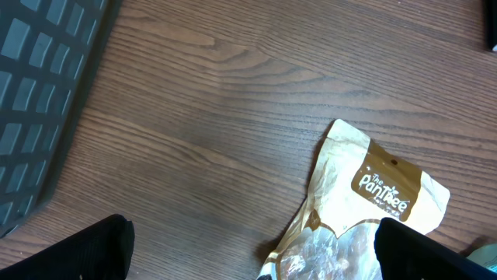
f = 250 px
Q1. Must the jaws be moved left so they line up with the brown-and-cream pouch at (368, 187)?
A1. No.

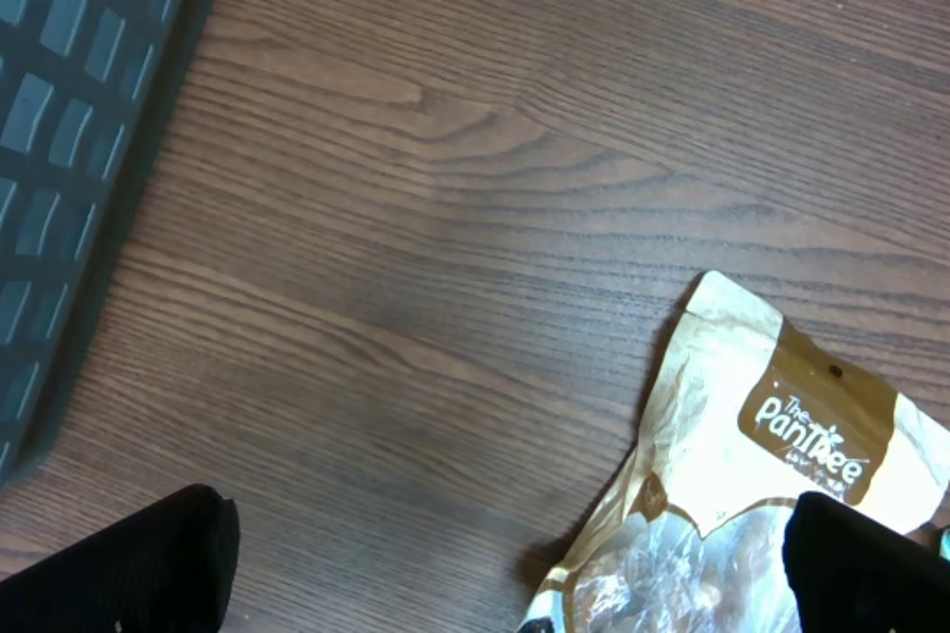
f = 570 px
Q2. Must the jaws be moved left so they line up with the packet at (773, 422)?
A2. No.

